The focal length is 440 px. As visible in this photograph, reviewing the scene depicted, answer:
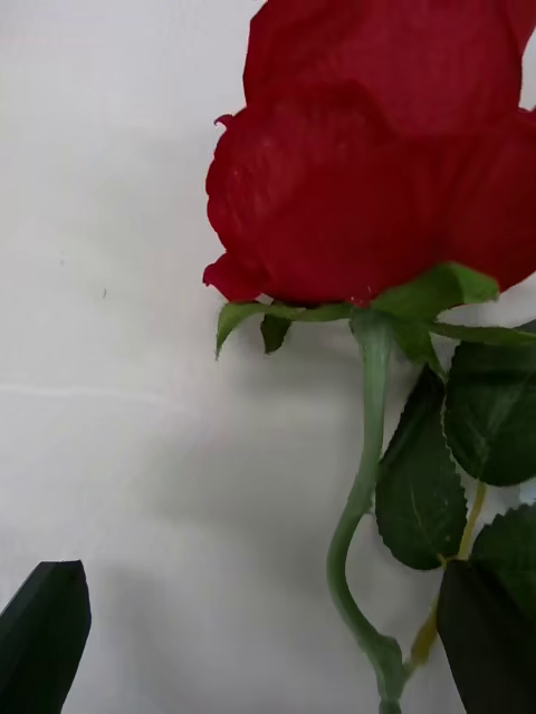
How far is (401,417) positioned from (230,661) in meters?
0.091

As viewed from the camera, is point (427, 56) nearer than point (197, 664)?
Yes

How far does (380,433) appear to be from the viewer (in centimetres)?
13.1

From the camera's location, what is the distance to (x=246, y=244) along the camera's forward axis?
9.2 centimetres

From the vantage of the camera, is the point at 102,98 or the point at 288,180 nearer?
the point at 288,180

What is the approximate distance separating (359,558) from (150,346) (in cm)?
9.2

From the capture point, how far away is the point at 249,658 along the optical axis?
0.133 metres

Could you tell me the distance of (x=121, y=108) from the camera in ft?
0.455

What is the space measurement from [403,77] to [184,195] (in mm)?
80

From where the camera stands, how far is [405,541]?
0.127 m

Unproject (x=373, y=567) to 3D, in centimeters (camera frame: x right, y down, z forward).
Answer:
(3.3, 6.4, 13.3)

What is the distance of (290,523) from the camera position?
5.27 inches

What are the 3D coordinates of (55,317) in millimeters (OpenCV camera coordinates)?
(-66, -13, 137)

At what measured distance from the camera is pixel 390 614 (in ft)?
0.436

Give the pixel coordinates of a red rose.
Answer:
(381, 169)

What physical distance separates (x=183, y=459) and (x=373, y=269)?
8.3 cm

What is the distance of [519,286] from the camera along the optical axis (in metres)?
0.135
